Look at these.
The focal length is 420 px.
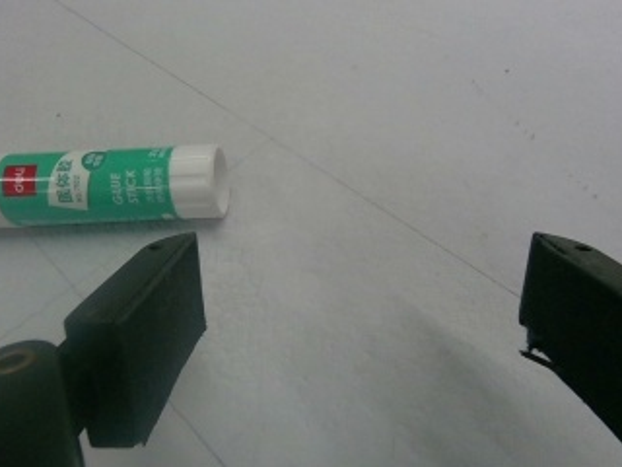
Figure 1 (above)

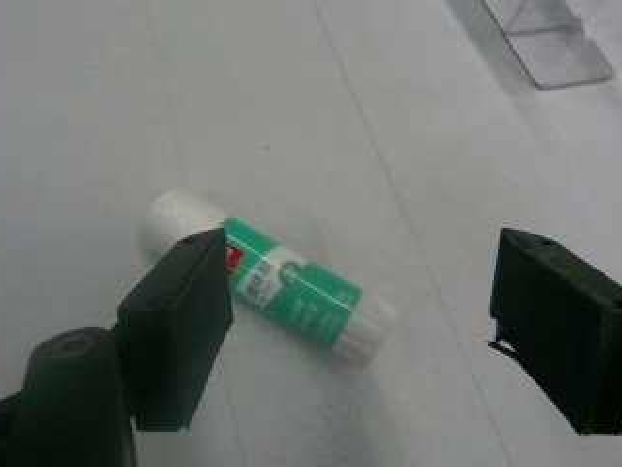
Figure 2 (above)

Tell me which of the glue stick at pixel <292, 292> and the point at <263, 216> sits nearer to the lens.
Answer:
glue stick at pixel <292, 292>
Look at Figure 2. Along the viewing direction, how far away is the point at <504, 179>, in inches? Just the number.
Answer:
8.1
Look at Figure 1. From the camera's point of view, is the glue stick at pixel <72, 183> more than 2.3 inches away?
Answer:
Yes
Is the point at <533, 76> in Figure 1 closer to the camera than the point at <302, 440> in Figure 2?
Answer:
No
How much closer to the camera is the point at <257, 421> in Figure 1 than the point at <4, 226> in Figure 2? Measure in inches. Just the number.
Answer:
2.1
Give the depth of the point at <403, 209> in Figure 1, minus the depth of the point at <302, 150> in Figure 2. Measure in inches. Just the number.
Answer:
-1.8
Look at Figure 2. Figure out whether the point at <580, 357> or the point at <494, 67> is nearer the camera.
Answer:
point at <580, 357>
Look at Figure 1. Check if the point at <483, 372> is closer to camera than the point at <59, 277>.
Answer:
Yes
